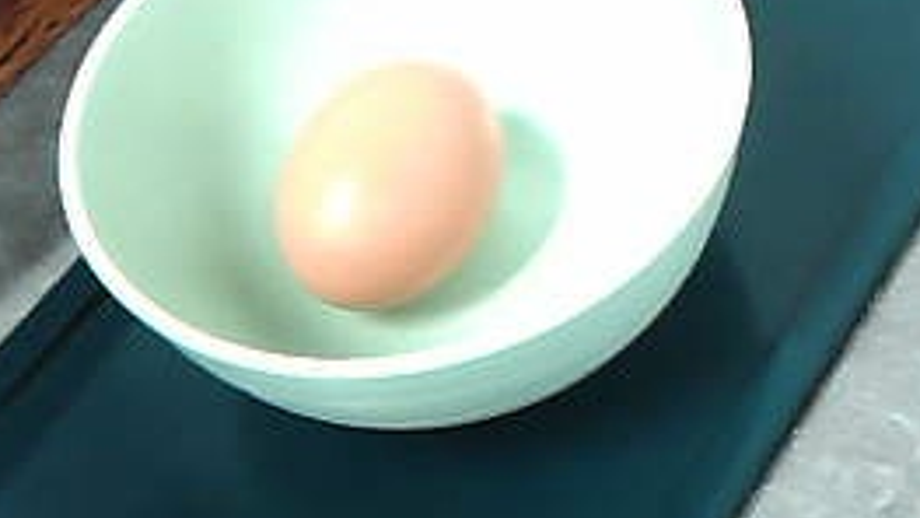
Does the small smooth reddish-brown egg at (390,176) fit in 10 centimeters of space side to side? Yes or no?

Yes

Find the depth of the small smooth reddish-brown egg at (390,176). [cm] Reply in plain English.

The z-distance from the camera to the small smooth reddish-brown egg at (390,176) is 32.2 centimeters.

